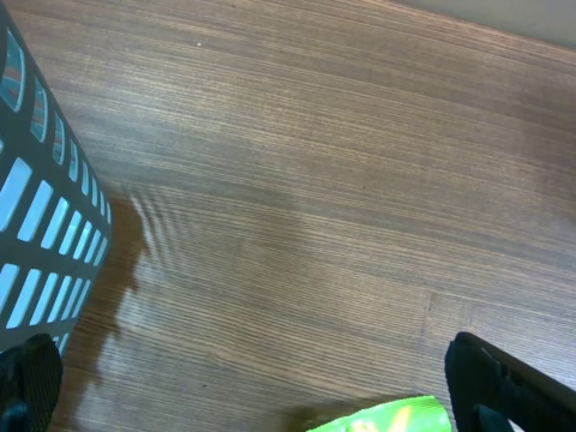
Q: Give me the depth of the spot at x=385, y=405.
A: 11.7 inches
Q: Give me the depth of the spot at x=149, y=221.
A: 12.6 inches
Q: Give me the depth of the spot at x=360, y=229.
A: 13.4 inches
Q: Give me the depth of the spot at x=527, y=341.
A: 13.2 inches
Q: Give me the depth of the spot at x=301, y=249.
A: 13.0 inches
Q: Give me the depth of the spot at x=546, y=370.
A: 13.1 inches
